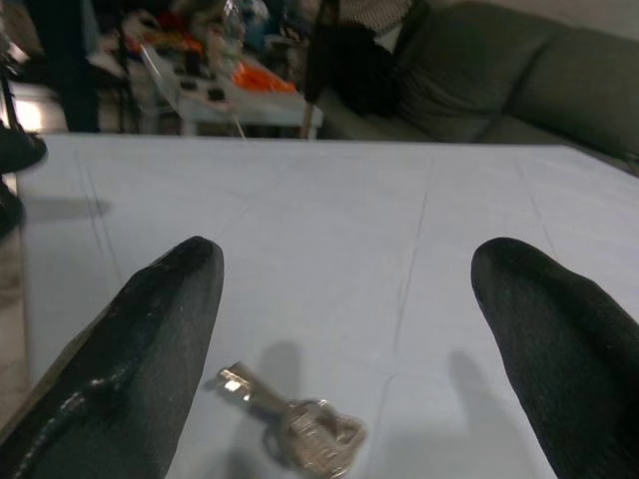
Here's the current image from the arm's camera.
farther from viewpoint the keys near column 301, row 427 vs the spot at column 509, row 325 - The keys near column 301, row 427
